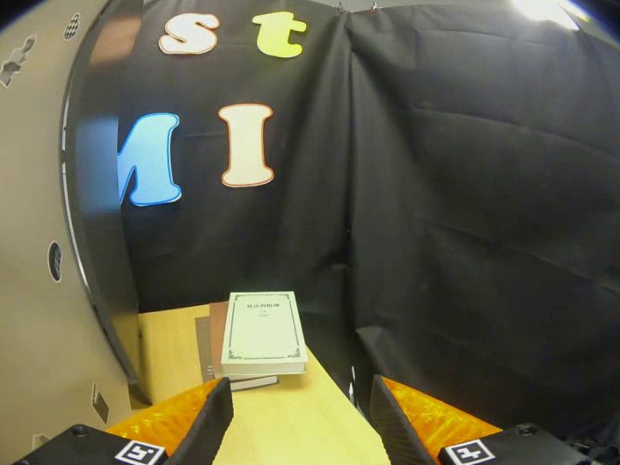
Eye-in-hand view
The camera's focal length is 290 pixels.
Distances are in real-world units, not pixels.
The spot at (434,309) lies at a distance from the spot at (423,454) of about 82.1 centimeters.
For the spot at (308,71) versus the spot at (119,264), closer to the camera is the spot at (119,264).
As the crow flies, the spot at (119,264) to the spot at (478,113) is 98.6 centimeters.
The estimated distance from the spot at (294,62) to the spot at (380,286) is 89.8 centimeters.
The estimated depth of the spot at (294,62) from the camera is 79.5 centimeters.
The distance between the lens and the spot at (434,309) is 78.0 centimeters.
